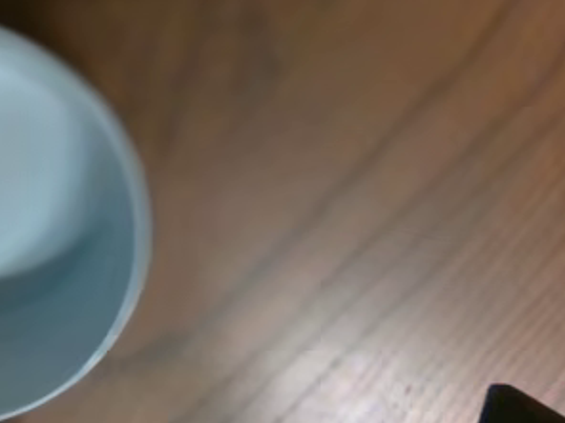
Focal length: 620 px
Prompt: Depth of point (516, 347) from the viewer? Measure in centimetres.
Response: 26.1 centimetres from the camera.

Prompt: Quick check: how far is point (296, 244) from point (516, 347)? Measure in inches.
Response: Around 4.0 inches.

